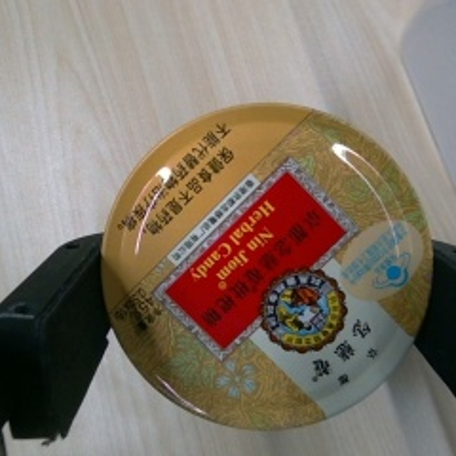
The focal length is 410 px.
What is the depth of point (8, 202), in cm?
19.3
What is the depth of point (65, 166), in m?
0.196
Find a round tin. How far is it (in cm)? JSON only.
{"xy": [266, 263], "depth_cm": 8.3}
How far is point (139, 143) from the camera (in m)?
0.197
